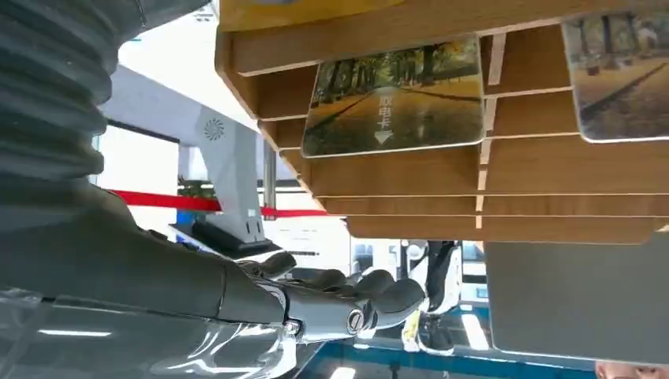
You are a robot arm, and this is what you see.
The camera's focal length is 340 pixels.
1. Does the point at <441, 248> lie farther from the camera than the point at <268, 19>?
Yes
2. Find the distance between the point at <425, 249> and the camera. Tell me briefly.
Roughly 1.92 metres.
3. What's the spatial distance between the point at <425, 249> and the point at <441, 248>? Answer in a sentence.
It comes to 0.21 metres.
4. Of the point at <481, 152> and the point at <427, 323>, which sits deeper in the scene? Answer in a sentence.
The point at <427, 323> is further away.
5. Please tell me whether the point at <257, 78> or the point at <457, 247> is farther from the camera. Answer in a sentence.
That would be the point at <457, 247>.
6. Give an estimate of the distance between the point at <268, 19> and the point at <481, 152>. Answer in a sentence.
I'd say 0.11 metres.
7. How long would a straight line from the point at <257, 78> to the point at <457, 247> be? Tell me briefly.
About 2.14 metres, straight-line.
